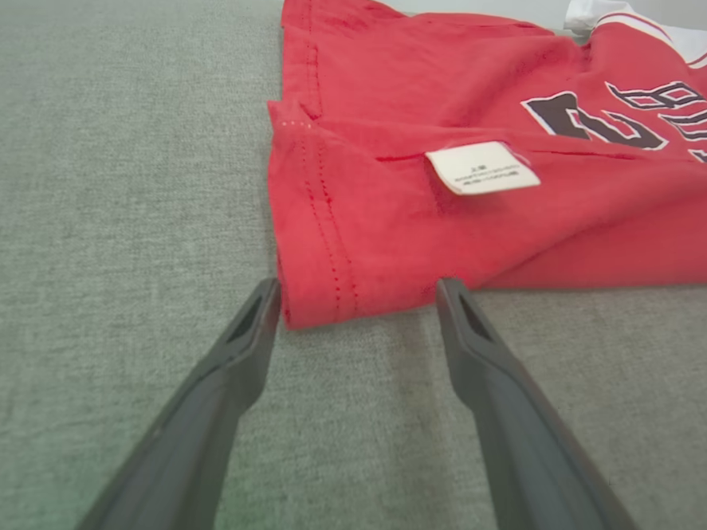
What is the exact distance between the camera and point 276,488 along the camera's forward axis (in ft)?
0.30

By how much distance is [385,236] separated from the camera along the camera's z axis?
128mm

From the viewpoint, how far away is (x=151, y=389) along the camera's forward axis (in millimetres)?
99

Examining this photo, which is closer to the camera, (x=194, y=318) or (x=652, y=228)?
(x=194, y=318)

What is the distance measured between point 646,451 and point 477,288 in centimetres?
7.2

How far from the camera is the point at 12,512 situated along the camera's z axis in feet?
0.26

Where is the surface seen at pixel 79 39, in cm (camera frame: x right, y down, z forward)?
(-14.5, -12.0, 20.2)

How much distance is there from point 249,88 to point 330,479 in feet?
0.57

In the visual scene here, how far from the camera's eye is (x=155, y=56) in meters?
0.20

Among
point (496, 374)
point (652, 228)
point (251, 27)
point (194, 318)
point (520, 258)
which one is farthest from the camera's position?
point (251, 27)

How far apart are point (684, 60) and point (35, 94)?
435 millimetres

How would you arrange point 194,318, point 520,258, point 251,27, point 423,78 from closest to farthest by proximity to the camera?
point 194,318 < point 520,258 < point 423,78 < point 251,27

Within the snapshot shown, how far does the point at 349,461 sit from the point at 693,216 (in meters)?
0.19

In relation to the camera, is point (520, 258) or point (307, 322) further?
point (520, 258)

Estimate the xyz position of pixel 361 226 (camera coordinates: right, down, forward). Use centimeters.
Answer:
(0.3, -1.3, 12.8)

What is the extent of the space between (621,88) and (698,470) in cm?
24.3

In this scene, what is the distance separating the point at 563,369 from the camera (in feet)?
0.41

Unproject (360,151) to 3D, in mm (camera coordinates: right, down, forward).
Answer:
(3, -43, 147)

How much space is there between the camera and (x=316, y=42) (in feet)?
0.71

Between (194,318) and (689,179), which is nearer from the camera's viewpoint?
(194,318)

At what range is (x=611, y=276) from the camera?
14.9 centimetres

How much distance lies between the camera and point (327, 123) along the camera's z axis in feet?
0.52

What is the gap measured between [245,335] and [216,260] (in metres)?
0.05
